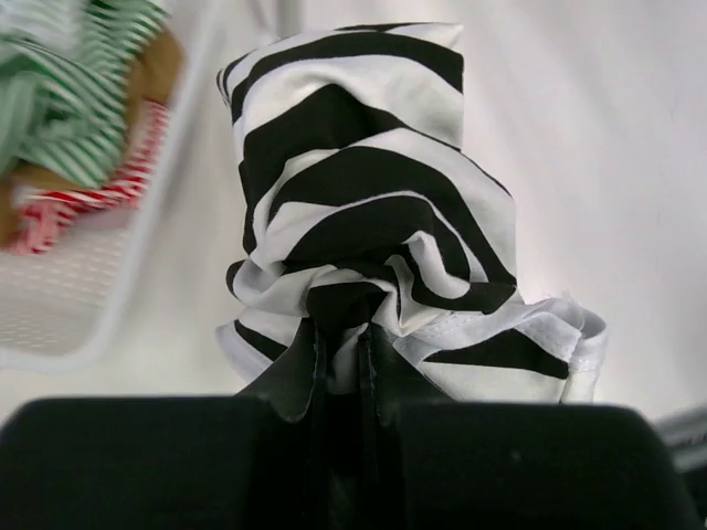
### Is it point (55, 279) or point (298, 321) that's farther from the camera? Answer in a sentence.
Between point (298, 321) and point (55, 279), the one that lies farther from the camera is point (55, 279).

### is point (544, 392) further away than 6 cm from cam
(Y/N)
Y

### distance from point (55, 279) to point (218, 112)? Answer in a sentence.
Taking depth into account, point (55, 279) and point (218, 112) are 22.3 cm apart.

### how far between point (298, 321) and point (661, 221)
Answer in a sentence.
The estimated distance from point (661, 221) to point (298, 321) is 46.7 cm.

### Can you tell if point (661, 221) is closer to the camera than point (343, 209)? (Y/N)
N

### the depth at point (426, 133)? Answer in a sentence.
Relative to the camera, point (426, 133) sits at a depth of 14.4 cm.

